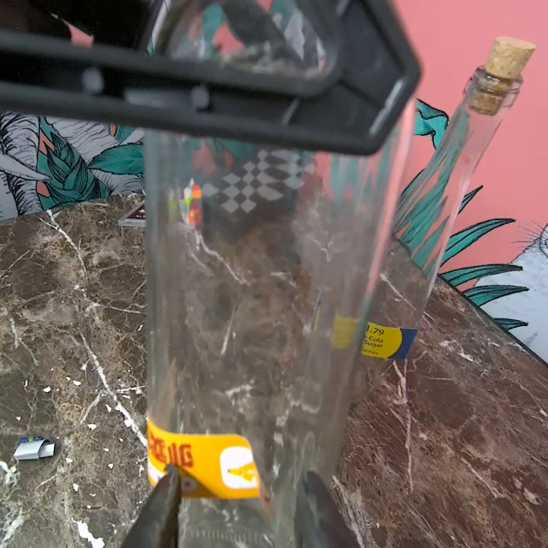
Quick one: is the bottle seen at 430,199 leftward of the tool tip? no
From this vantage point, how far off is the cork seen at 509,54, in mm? 207 mm
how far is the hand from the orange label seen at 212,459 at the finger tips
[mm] 12 mm
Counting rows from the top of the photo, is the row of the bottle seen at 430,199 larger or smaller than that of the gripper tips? smaller
